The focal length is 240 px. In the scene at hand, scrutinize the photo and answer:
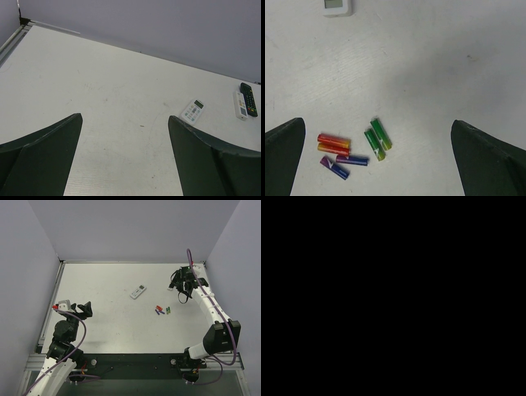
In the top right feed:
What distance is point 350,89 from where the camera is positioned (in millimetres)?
310

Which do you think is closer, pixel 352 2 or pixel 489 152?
pixel 489 152

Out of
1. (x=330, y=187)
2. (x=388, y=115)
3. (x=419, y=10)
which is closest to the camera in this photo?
(x=419, y=10)

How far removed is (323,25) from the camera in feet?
0.976

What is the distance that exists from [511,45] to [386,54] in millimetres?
149

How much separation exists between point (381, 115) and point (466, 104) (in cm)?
10.7

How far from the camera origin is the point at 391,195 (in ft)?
1.092

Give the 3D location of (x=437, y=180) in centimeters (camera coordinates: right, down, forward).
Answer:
(5.5, 11.0, 32.5)

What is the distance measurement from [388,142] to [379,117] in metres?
0.034

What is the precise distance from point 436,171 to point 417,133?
0.189ft

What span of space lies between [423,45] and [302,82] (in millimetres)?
162

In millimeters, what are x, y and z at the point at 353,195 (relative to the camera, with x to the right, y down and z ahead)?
(-59, 136, 336)

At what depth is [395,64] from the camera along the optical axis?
30.2cm

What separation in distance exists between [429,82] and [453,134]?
0.524ft

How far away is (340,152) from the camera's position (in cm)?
31.5

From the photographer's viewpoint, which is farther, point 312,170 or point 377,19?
point 312,170

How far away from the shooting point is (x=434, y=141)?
31.6cm

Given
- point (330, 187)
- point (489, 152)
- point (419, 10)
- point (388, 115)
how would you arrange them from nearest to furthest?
point (489, 152), point (419, 10), point (388, 115), point (330, 187)

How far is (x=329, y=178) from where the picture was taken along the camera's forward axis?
33.4 centimetres

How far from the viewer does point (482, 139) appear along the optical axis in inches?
4.36

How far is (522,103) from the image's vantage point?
302 millimetres

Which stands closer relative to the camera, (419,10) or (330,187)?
(419,10)

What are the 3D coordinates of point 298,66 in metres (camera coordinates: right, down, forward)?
(-0.126, -0.041, 0.308)
